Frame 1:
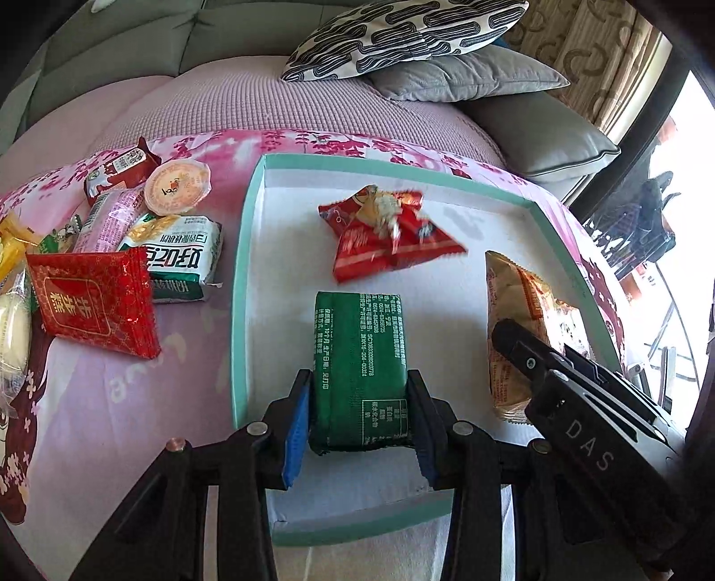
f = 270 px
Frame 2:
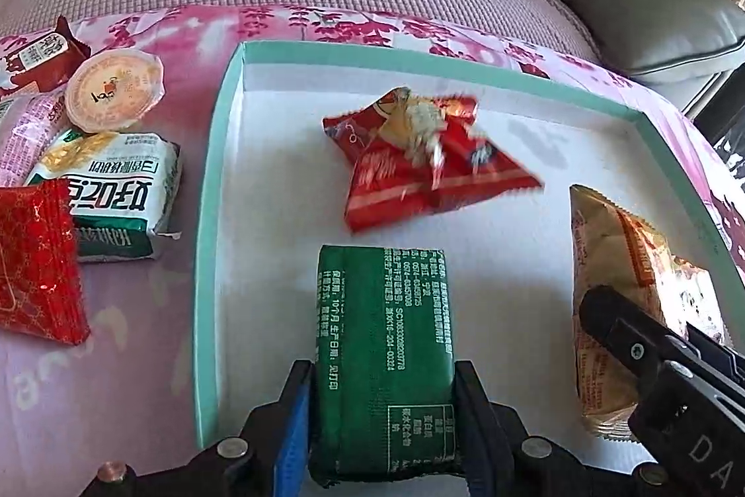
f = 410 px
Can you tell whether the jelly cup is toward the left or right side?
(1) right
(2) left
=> (2)
